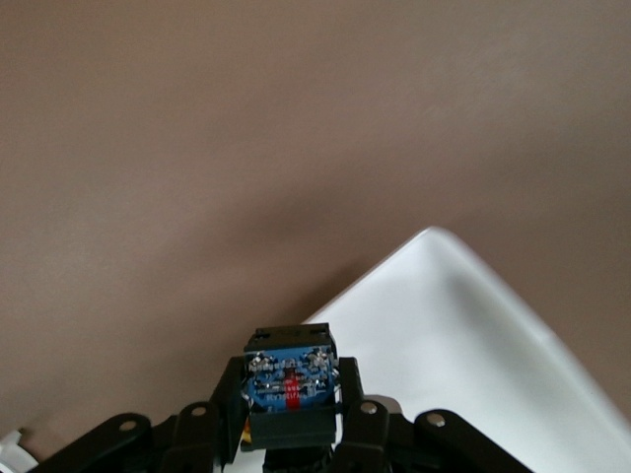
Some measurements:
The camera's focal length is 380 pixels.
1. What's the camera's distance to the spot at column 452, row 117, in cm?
37.3
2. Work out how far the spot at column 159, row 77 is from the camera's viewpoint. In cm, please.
37.7
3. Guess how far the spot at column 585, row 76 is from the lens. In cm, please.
36.5
